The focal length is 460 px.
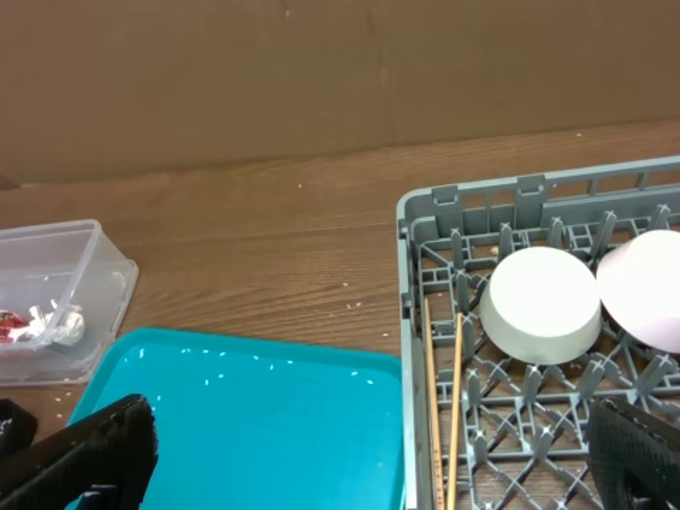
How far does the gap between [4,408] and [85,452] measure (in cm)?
65.6

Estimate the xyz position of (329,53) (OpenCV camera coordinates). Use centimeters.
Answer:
(-1.3, -27.0, 61.4)

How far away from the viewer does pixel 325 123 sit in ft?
2.332

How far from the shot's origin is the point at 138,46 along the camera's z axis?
0.647m

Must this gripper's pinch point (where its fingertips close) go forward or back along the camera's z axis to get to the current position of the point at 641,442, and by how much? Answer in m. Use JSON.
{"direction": "back", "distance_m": 0.021}

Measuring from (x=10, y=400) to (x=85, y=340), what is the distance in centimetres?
10.6

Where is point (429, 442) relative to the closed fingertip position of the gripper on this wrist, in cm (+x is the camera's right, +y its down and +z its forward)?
(8.1, 14.7, 34.4)

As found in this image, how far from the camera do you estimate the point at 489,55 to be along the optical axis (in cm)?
58.3

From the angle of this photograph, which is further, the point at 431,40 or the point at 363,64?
the point at 363,64

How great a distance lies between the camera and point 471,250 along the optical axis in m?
0.567

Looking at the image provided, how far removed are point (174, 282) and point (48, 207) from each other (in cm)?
37.0

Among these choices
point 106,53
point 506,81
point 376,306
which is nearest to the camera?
point 376,306

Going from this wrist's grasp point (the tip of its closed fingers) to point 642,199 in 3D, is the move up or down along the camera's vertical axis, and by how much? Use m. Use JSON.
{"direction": "up", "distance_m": 0.097}

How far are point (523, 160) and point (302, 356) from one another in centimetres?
41.1

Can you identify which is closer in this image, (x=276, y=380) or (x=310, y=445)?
(x=310, y=445)

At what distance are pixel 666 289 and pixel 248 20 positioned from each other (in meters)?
0.562

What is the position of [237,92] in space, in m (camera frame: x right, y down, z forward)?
(-0.150, -0.239, 0.688)

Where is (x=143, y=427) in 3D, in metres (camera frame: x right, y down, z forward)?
(-0.039, 0.034, 0.094)

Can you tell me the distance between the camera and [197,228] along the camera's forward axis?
0.733 m

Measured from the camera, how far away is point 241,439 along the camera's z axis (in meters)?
0.511

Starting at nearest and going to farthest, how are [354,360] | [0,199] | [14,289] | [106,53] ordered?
[354,360] → [106,53] → [14,289] → [0,199]

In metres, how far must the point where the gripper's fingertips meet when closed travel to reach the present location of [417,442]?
0.309

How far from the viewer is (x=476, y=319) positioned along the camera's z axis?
513 millimetres

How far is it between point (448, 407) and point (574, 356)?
0.134 meters

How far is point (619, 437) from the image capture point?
0.262 ft

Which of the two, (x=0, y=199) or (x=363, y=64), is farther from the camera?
(x=0, y=199)

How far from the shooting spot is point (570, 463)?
407mm
